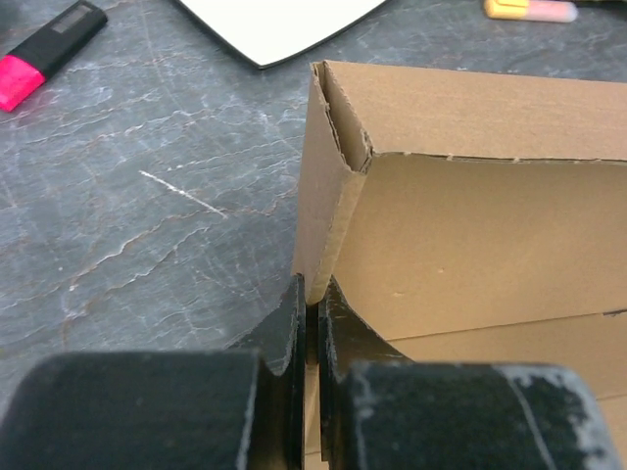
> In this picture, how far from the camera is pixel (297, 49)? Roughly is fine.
31 cm
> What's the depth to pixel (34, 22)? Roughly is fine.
28 cm
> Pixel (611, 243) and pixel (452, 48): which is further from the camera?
Pixel (452, 48)
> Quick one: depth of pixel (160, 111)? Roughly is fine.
28 cm
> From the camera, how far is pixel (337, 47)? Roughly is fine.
34 cm
